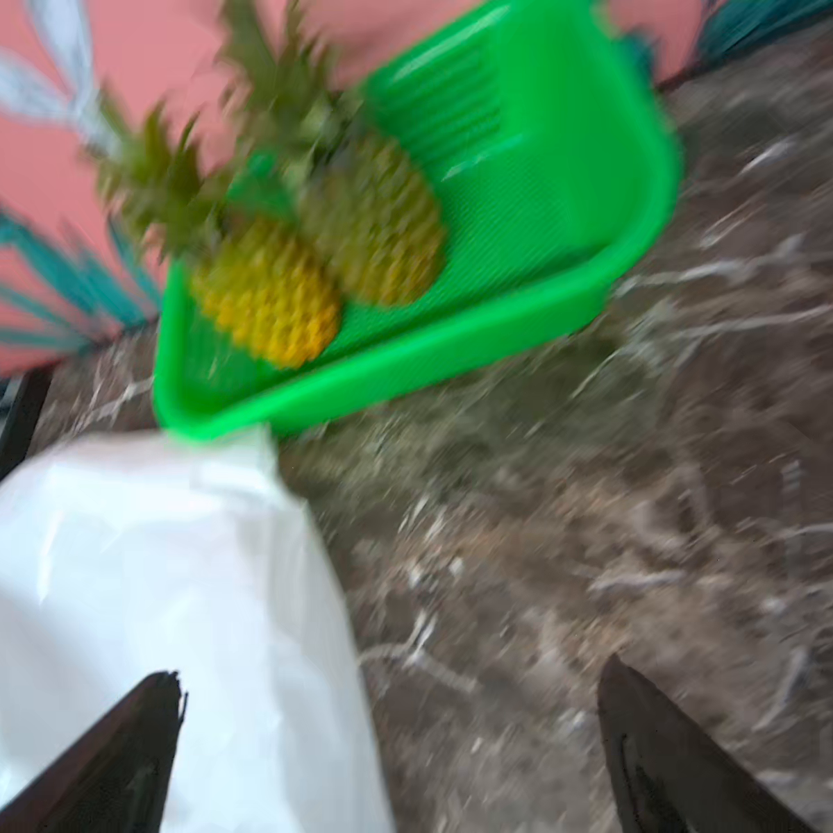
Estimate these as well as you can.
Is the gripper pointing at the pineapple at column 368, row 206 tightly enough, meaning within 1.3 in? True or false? false
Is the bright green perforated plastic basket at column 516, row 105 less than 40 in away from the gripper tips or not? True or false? true
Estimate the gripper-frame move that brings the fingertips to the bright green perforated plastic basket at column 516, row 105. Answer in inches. 4.2 in to the right, 5.4 in up and 15.5 in forward
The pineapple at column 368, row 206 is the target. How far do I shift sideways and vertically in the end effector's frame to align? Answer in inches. 0.5 in to the left and 2.8 in up
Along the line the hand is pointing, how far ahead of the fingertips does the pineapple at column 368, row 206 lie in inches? approximately 11.7 in
